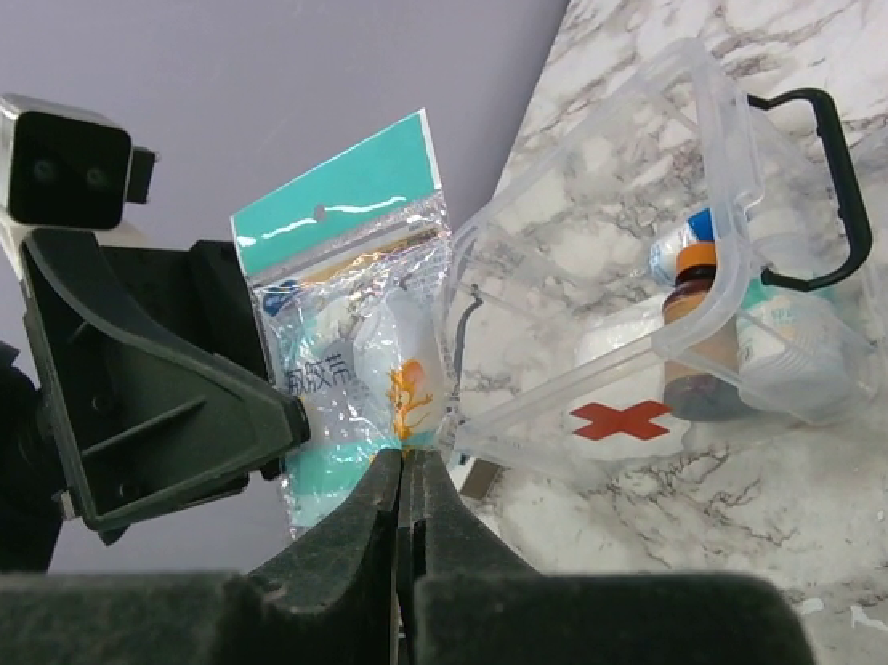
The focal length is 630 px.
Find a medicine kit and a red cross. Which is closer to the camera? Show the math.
Medicine kit: pixel (598, 366), depth ≈ 27.0 cm
Red cross: pixel (605, 420), depth ≈ 33.3 cm
Comparison: 27.0 < 33.3
Answer: medicine kit
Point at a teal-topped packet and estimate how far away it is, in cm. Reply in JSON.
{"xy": [345, 249], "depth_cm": 16.3}
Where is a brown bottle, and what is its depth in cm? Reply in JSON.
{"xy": [698, 396], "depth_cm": 30.7}
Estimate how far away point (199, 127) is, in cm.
58.9
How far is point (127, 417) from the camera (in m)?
0.203
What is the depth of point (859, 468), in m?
0.284
